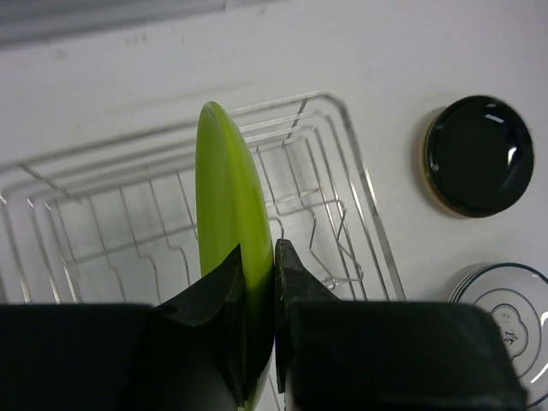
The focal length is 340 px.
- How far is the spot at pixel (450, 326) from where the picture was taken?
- Approx. 3 centimetres
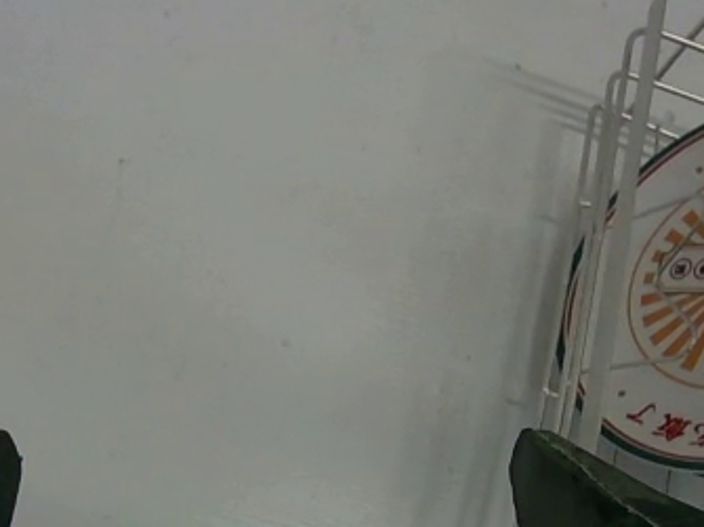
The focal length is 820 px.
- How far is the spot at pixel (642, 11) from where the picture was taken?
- Approx. 53 centimetres
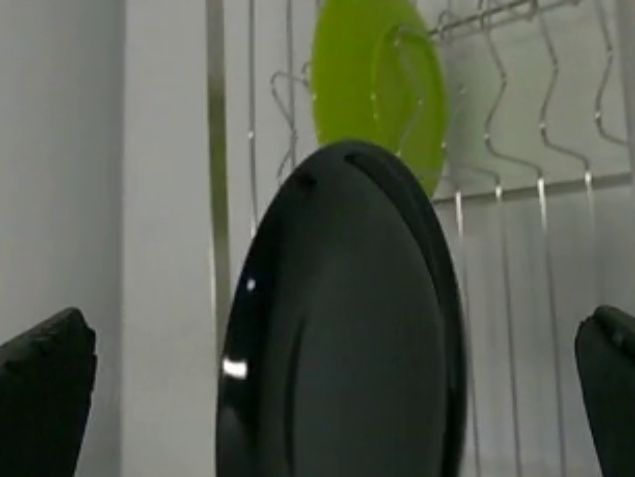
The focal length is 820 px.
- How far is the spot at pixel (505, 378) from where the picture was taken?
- Approx. 48 centimetres
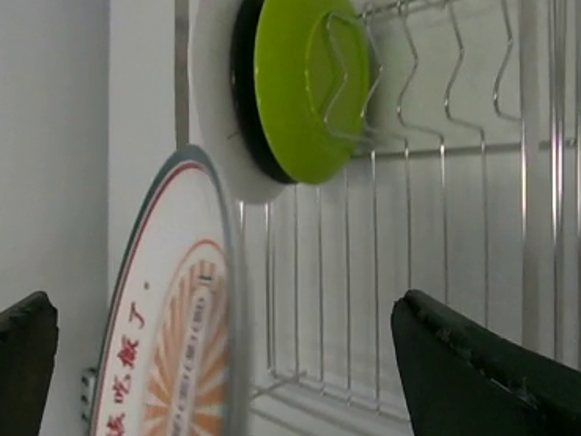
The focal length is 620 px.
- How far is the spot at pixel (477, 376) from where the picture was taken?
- Approx. 10 centimetres
